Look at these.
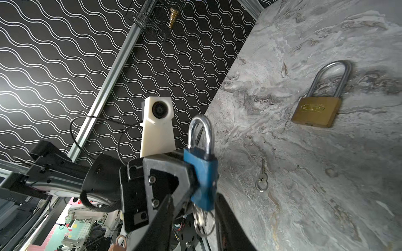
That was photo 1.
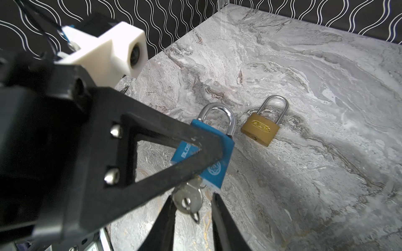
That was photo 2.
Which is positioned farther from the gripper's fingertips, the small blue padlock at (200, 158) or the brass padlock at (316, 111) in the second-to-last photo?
brass padlock
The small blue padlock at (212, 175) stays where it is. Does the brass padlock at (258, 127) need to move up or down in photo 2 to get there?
down
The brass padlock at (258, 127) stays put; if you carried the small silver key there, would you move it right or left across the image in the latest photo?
right
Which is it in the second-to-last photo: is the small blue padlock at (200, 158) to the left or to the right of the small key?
left
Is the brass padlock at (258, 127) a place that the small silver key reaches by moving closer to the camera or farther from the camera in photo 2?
farther
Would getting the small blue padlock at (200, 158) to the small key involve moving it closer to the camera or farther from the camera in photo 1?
farther
